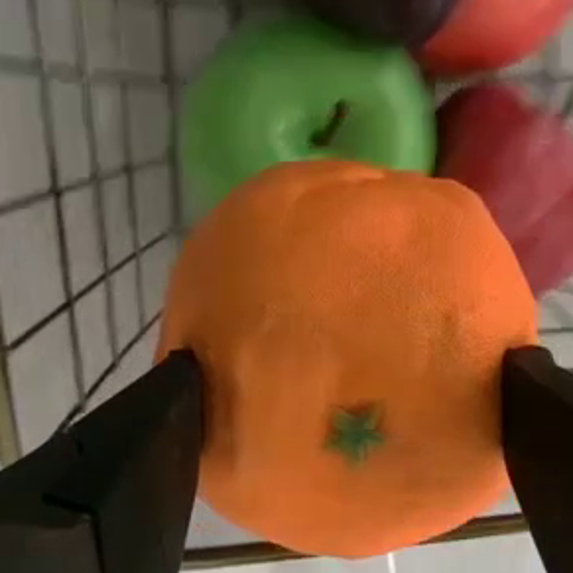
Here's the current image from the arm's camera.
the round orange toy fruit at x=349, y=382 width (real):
2.2 inches.
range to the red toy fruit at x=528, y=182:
7.6 inches.
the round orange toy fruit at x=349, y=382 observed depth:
3.8 inches.
